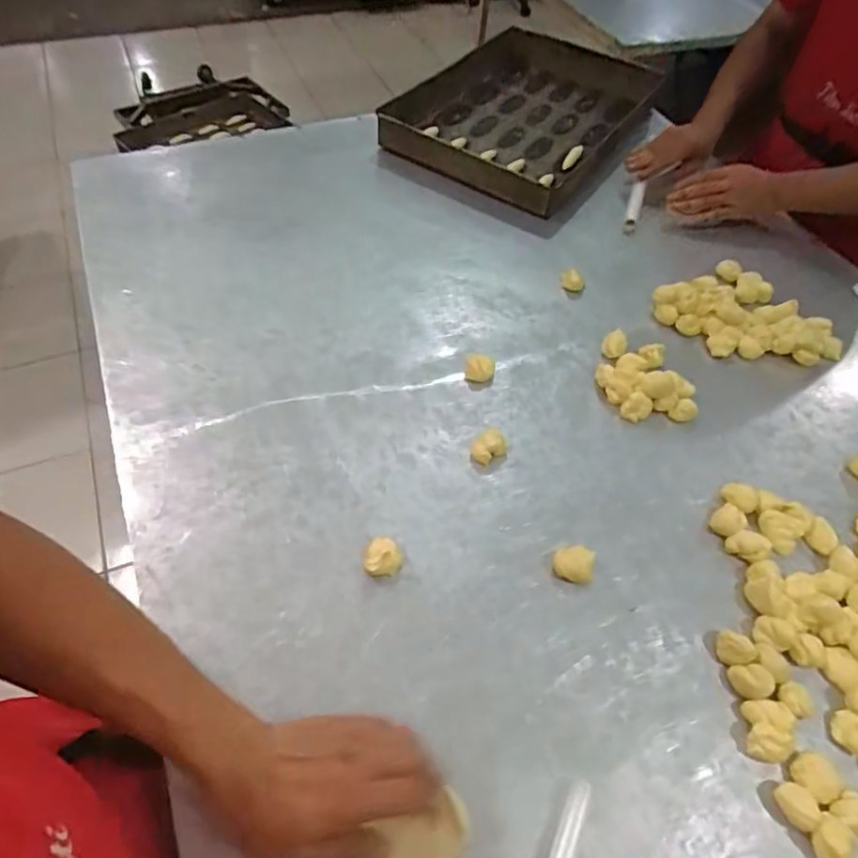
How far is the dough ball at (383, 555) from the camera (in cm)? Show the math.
Endpoints: (382, 537), (382, 578)
Actual size: about 4.1 cm
Size in pixels = 578 - 537 = 41 px
Focal length: about 570 px
Distance from the camera = focal length * actual size / size in pixels = 570 * 4.1 / 41 = 57.0 cm
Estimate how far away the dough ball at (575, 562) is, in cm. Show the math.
Endpoints: (550, 561), (595, 561)
Actual size: about 4.6 cm
Size in pixels = 595 - 550 = 45 px
Distance from the camera = focal length * actual size / size in pixels = 570 * 4.6 / 45 = 58.3 cm
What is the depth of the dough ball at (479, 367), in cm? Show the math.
Endpoints: (464, 369), (495, 369)
Actual size: about 3.9 cm
Size in pixels = 495 - 464 = 31 px
Distance from the camera = focal length * actual size / size in pixels = 570 * 3.9 / 31 = 71.7 cm
